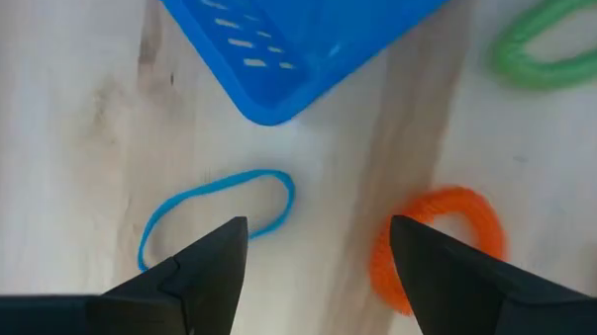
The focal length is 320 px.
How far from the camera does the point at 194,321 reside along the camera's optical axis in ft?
0.20

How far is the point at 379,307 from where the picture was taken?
136 mm

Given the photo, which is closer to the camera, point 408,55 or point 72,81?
point 408,55

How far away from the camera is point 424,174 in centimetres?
12.8

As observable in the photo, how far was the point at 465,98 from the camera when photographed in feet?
0.40

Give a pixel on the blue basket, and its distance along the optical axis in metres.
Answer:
(291, 42), 0.128 metres

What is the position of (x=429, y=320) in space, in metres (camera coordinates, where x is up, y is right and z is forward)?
(-0.040, 0.034, 0.082)

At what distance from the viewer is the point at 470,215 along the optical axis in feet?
0.41

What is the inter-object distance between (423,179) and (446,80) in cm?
3.9

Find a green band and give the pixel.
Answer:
(548, 42)

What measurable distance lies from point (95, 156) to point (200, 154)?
5.2cm

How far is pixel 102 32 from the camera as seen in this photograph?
0.14 m

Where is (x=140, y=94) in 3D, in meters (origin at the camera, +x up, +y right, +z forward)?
(0.032, -0.070, 0.141)

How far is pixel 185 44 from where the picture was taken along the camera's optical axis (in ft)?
0.44

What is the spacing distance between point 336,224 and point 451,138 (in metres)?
0.06

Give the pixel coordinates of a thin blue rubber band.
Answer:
(217, 212)

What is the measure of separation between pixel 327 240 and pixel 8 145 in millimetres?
161

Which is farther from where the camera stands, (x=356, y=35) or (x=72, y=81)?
(x=72, y=81)

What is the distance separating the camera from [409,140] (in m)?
0.13

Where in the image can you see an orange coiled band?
[382,267]
